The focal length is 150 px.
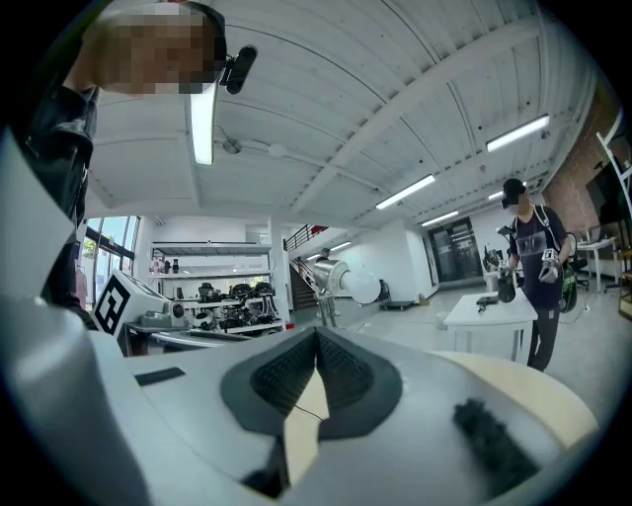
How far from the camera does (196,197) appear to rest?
1.986m

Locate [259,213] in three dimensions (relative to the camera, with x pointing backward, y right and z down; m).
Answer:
(-2.926, -1.260, -0.835)

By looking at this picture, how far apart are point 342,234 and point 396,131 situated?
143.24 inches

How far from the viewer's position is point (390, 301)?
175.71 inches

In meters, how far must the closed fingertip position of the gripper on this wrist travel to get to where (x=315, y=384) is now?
0.617

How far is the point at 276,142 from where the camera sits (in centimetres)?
162.8

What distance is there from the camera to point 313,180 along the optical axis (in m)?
2.472

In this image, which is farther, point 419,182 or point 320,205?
point 320,205

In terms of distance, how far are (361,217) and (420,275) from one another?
8.753 ft

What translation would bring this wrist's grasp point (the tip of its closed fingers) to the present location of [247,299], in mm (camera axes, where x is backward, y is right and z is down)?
(-1889, -1046, 623)

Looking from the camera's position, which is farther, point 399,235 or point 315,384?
point 399,235

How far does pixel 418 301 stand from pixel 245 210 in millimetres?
5217

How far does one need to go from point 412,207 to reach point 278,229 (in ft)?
12.523

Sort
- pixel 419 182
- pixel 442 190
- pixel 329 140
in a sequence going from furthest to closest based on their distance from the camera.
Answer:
pixel 442 190, pixel 419 182, pixel 329 140

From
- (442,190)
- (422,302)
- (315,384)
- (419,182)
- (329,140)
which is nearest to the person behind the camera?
(315,384)

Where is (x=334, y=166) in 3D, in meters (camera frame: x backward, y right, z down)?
(-1.993, 0.220, -1.284)

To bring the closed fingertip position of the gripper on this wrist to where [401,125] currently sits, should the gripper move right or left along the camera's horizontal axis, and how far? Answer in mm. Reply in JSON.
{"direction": "right", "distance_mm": 1078}

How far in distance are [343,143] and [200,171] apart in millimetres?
2139

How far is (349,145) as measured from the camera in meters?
1.725

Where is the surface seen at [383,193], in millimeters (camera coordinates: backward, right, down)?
(-3104, 1472, -1388)

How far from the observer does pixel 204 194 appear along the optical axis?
2236 mm

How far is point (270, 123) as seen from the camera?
4.347 feet

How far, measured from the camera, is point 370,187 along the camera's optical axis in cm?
288.4

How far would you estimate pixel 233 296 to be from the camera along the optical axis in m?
1.980

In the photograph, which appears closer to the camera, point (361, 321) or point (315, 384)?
point (315, 384)

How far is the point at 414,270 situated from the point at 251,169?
15.861 feet

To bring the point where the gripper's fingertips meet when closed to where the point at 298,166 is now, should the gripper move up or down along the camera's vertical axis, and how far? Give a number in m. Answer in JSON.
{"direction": "up", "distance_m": 1.427}
